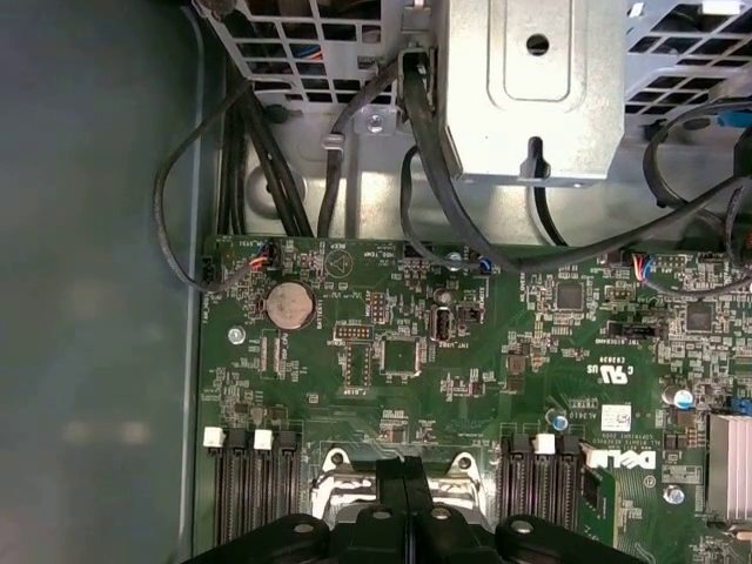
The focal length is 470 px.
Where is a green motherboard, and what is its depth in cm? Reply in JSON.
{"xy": [356, 347], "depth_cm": 20.5}
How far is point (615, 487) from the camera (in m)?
0.17
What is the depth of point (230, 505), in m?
0.20
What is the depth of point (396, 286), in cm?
20.5
